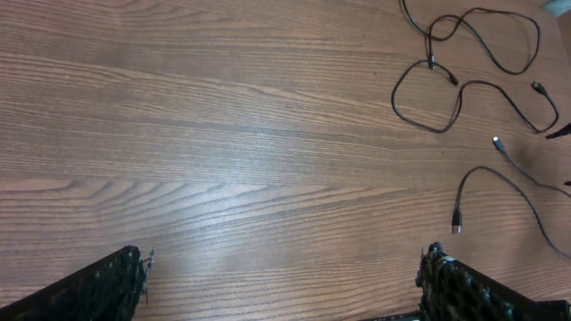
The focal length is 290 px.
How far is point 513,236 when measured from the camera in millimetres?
587

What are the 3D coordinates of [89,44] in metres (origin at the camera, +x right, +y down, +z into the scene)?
(-0.274, -0.163, 0.400)

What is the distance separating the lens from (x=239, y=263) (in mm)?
401

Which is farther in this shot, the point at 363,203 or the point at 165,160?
the point at 363,203

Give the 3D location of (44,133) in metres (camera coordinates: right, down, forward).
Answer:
(-0.303, -0.035, 0.358)

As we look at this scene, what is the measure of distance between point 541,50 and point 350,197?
75.1 centimetres

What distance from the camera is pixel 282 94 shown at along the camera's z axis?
484mm

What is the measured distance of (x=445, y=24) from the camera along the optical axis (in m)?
0.669

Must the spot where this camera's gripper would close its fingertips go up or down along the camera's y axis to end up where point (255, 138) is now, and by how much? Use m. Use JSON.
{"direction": "up", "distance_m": 0.068}

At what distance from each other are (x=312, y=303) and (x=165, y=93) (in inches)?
14.75

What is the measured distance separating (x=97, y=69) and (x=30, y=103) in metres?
0.090

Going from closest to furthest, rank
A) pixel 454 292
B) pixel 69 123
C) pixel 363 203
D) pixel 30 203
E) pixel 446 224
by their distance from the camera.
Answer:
pixel 454 292
pixel 30 203
pixel 69 123
pixel 363 203
pixel 446 224

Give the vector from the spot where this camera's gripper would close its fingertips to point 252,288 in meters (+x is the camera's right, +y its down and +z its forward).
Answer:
(-0.046, 0.143, 0.304)

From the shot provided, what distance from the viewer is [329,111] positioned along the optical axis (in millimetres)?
507

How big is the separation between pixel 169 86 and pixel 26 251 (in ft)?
0.871

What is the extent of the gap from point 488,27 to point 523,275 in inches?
23.10

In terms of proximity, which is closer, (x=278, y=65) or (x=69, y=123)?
(x=69, y=123)

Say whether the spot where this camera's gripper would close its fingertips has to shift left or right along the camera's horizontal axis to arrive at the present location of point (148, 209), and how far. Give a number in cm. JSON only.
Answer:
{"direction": "left", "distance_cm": 18.0}

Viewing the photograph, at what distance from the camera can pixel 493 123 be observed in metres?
0.646

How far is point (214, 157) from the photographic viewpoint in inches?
16.63

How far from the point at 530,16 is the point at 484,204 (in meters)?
0.608

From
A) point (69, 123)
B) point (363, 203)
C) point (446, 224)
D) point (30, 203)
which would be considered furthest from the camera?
point (446, 224)

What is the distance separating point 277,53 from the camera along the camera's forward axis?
0.498m

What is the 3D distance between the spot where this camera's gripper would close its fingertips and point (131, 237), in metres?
0.338

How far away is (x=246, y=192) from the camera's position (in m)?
0.426

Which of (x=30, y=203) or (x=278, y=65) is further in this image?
(x=278, y=65)

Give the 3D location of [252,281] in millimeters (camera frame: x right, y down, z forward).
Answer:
(-48, 167, 401)
